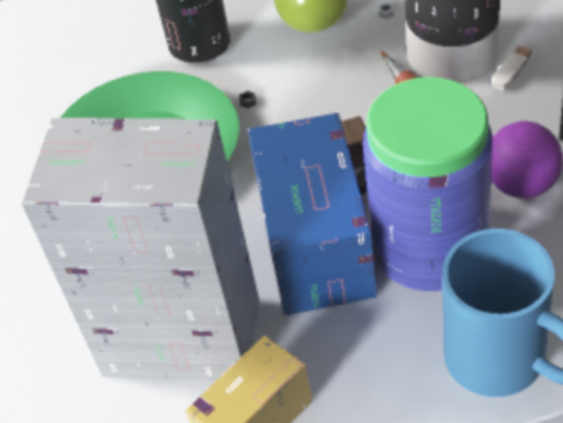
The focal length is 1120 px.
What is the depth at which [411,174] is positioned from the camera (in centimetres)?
67.9

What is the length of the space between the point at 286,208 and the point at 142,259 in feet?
0.41

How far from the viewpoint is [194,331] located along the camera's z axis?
704mm

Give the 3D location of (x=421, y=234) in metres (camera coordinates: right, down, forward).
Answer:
(0.090, 0.015, 0.717)

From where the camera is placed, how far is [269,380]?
0.69 metres

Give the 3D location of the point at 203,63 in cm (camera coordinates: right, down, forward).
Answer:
(-6.4, -12.3, 94.3)

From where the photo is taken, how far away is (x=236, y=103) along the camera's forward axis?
913mm

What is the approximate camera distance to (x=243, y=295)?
728 millimetres

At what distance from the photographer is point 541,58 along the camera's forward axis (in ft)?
2.97

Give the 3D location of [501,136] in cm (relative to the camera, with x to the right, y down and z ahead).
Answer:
(15.6, -5.4, 78.7)

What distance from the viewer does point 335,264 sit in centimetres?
73.6

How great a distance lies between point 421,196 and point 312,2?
0.28 metres

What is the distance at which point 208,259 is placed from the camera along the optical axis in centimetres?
64.4

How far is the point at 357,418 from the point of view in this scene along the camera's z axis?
0.71 meters
